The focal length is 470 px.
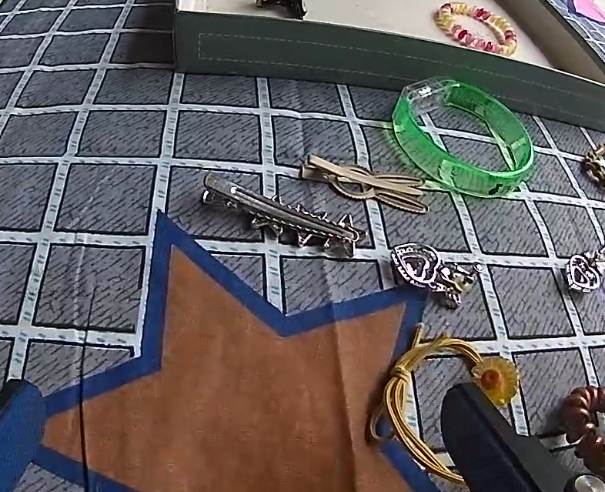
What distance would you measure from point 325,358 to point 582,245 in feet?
0.483

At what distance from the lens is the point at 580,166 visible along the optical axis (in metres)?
0.247

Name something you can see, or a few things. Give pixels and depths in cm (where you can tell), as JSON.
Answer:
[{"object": "tray", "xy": [391, 60], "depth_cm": 23.2}, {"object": "metal hair clips", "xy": [280, 217], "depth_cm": 17.5}, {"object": "yellow elastic tie", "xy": [428, 398]}, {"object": "green plastic bangle", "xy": [461, 140]}, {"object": "pink-and-yellow bead bracelet", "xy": [474, 26]}]

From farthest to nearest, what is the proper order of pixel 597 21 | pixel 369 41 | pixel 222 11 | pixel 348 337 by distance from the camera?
pixel 597 21
pixel 222 11
pixel 369 41
pixel 348 337

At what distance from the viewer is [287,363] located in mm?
148

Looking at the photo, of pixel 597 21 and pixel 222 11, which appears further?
pixel 597 21

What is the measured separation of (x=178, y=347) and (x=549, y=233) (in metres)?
0.172

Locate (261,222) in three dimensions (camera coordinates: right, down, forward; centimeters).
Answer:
(-1.5, -0.9, 17.6)

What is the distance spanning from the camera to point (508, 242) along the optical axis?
0.197m

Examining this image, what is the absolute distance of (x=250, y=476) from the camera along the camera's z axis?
12.5 cm

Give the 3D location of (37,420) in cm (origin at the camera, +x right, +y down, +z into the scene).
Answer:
(-6.1, 4.2, 9.4)

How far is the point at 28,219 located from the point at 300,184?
11.1cm

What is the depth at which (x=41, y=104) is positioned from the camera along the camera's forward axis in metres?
0.202

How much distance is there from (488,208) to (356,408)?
0.116m

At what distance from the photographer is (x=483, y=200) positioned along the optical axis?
210 millimetres

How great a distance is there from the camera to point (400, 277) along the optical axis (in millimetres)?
176

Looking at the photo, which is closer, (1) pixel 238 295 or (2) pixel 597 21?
(1) pixel 238 295

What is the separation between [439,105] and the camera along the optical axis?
24.7 cm
